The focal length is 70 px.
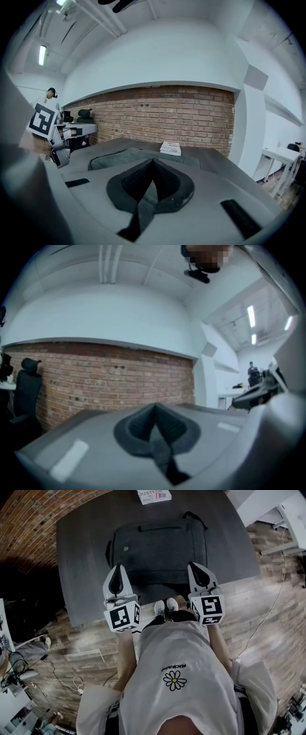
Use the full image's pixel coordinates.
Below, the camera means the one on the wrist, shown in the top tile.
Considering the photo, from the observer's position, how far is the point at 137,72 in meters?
0.72

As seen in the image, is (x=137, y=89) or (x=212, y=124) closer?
(x=212, y=124)

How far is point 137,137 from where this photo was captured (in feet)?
2.89

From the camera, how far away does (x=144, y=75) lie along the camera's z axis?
0.70 m

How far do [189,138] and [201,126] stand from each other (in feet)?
0.61

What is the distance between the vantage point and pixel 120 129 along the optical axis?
3.102ft

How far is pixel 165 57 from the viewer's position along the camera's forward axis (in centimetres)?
62.9

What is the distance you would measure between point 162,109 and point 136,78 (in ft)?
1.51

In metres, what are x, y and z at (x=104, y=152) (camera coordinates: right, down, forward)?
(-0.381, 0.229, 0.466)

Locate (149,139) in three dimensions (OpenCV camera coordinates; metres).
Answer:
(-0.049, 0.200, 0.838)

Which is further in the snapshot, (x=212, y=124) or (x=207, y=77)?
(x=212, y=124)

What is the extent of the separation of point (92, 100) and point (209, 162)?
1.94 meters

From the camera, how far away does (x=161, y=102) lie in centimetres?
79.6

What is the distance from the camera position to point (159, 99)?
0.80 meters

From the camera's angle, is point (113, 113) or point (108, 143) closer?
point (108, 143)

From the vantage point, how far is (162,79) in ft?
2.13

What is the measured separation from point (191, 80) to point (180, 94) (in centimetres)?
19.0
